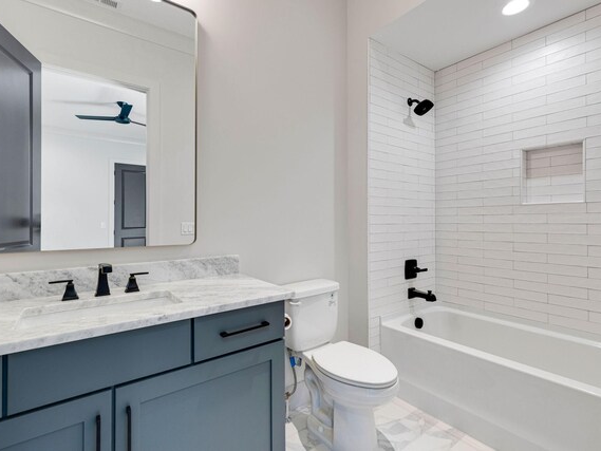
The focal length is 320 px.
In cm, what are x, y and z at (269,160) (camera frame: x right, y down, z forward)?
(-18, -39, 189)

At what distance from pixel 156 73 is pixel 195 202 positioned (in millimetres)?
619

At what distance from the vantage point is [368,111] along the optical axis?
2.17 m

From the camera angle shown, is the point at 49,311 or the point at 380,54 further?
the point at 380,54

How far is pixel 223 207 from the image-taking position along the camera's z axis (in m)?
1.72

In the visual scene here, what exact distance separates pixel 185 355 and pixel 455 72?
2.75 meters

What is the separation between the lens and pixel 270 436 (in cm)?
124

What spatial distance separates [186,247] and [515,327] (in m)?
2.15

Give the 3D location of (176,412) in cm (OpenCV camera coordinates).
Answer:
(-39, 59, 102)

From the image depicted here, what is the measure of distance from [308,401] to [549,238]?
6.18ft

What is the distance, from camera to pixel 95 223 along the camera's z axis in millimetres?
1356

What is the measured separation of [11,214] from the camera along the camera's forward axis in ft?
3.98

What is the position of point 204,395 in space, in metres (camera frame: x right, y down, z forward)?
(-0.32, 0.57, 1.08)

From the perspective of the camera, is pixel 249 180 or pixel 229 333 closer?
pixel 229 333

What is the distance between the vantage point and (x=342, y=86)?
7.49 feet

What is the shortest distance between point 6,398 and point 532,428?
2.03 m

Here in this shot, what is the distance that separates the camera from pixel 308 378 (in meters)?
1.79

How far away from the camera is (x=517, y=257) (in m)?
2.18

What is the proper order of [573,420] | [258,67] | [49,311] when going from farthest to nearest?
[258,67], [573,420], [49,311]

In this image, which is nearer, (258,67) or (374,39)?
(258,67)

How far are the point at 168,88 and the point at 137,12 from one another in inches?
13.4

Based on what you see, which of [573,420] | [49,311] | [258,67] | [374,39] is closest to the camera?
[49,311]

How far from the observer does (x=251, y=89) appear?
5.97 ft
